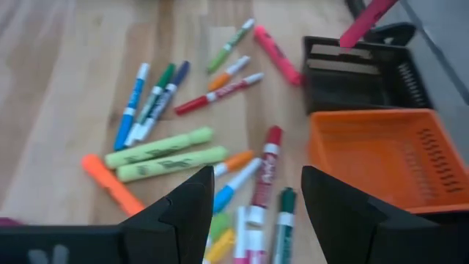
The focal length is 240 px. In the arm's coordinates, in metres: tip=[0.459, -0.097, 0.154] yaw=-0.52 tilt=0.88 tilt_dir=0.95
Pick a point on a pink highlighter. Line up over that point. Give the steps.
Pink highlighter: pixel (292, 75)
Going straight down, the gripper lands at: (228, 225)
Gap right in the picture ≈ 0.089 m
Gap up in the picture ≈ 0.203 m
Picture right, in the arm's axes = (cos(yaw), sin(yaw)) = (cos(-0.52), sin(-0.52)) = (0.868, -0.497)
Picture up, in the arm's axes = (-sin(yaw), cos(yaw)) = (0.497, 0.868)
Move = gap right × picture right + gap up × picture up = 0.089 × (0.868, -0.497) + 0.203 × (0.497, 0.868) = (0.178, 0.132) m
Goal = tip + move = (0.459, -0.097) + (0.178, 0.132) = (0.637, 0.035) m
Length of the move = √(0.178² + 0.132²) = 0.222 m
Lined up before the move (within 0.02 m)? 0.222 ≥ 0.02, so no
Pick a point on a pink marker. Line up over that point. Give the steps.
Pink marker: pixel (368, 22)
Going straight down, the gripper lands at: (228, 225)
Gap right in the picture ≈ 0.124 m
Gap up in the picture ≈ 0.168 m
Picture right, in the arm's axes = (cos(yaw), sin(yaw)) = (cos(-0.52), sin(-0.52)) = (0.868, -0.497)
Picture up, in the arm's axes = (-sin(yaw), cos(yaw)) = (0.497, 0.868)
Move = gap right × picture right + gap up × picture up = 0.124 × (0.868, -0.497) + 0.168 × (0.497, 0.868) = (0.191, 0.084) m
Goal = tip + move = (0.459, -0.097) + (0.191, 0.084) = (0.650, -0.013) m
Length of the move = √(0.191² + 0.084²) = 0.209 m
Lined up before the move (within 0.02 m)? 0.209 ≥ 0.02, so no
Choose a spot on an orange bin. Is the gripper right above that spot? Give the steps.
Orange bin: pixel (385, 149)
Going straight down, the gripper lands at: (228, 225)
Gap right in the picture ≈ 0.202 m
Gap up in the picture ≈ 0.094 m
Picture right, in the arm's axes = (cos(yaw), sin(yaw)) = (cos(-0.52), sin(-0.52)) = (0.868, -0.497)
Picture up, in the arm's axes = (-sin(yaw), cos(yaw)) = (0.497, 0.868)
Move = gap right × picture right + gap up × picture up = 0.202 × (0.868, -0.497) + 0.094 × (0.497, 0.868) = (0.222, -0.019) m
Goal = tip + move = (0.459, -0.097) + (0.222, -0.019) = (0.681, -0.116) m
Length of the move = √(0.222² + (-0.019)²) = 0.223 m
Lined up (within 0.02 m)? 0.223 ≥ 0.02, so no
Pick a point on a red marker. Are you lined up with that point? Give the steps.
Red marker: pixel (220, 92)
Going straight down, the gripper lands at: (228, 225)
Gap right in the picture ≈ -0.013 m
Gap up in the picture ≈ 0.169 m
Picture right, in the arm's axes = (cos(yaw), sin(yaw)) = (cos(-0.52), sin(-0.52)) = (0.868, -0.497)
Picture up, in the arm's axes = (-sin(yaw), cos(yaw)) = (0.497, 0.868)
Move = gap right × picture right + gap up × picture up = -0.013 × (0.868, -0.497) + 0.169 × (0.497, 0.868) = (0.073, 0.153) m
Goal = tip + move = (0.459, -0.097) + (0.073, 0.153) = (0.532, 0.056) m
Length of the move = √(0.073² + 0.153²) = 0.170 m
Lined up (within 0.02 m)? 0.170 ≥ 0.02, so no
